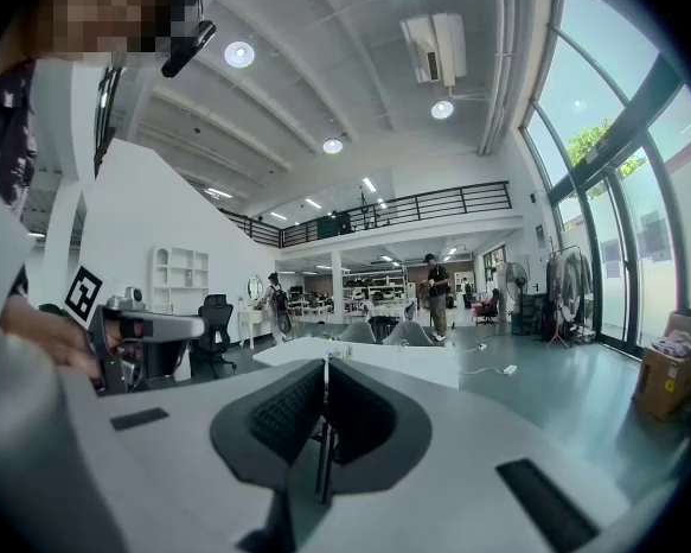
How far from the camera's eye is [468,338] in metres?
3.24

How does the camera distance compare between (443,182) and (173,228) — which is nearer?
(173,228)

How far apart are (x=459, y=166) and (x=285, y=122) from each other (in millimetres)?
4740

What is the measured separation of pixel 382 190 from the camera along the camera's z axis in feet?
17.00

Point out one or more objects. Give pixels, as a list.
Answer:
- person (435, 290)

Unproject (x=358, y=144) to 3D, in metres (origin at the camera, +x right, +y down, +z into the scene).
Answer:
(0.469, -4.096, 4.801)

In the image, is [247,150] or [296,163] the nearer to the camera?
[247,150]

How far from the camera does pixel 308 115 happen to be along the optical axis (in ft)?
12.22

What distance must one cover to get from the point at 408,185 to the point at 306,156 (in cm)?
344.8

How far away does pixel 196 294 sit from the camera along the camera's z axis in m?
2.66

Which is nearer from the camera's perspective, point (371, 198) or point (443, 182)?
point (443, 182)

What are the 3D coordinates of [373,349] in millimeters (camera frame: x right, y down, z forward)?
(202, 508, 1199)

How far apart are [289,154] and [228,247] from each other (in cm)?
383.3

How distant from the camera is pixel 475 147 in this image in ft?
11.93

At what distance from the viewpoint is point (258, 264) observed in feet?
13.90

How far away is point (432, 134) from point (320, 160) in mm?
3534

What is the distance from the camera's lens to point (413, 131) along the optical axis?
405.5cm

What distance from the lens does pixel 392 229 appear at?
4.48 metres
